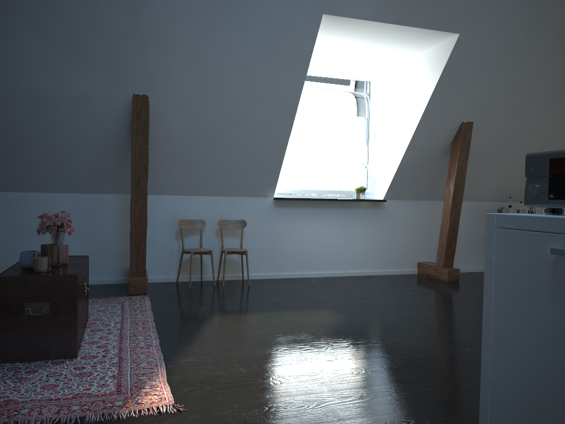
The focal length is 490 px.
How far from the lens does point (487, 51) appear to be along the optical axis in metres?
4.98

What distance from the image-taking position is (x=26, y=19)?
3.83m

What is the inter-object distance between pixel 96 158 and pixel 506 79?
4367 millimetres

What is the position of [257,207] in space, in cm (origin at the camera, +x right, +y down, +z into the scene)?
(-29, -5, 566)

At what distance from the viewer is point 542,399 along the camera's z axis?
1.47 meters

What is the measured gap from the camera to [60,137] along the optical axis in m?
4.59

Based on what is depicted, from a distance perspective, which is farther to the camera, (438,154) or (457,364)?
(438,154)

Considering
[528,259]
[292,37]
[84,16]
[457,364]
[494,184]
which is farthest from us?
[494,184]

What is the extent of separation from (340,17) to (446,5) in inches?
40.0

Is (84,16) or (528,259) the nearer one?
(528,259)

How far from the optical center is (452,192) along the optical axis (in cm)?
570

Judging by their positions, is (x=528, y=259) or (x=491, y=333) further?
(x=491, y=333)

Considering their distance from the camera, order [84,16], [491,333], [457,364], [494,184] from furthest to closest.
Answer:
[494,184] > [84,16] > [457,364] > [491,333]

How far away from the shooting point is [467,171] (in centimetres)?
615

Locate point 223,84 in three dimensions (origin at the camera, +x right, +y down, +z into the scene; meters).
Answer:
(-0.55, -1.19, 4.59)

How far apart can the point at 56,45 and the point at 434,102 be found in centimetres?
373

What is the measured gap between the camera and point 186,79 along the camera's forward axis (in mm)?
4472

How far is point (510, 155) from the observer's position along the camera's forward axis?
6.13 meters

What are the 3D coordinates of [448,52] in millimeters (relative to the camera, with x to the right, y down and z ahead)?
(1677, -1610, 4933)

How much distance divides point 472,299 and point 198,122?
318cm

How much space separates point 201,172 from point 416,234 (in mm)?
2911

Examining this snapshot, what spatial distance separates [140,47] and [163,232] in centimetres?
201

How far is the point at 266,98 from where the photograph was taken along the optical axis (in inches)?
189
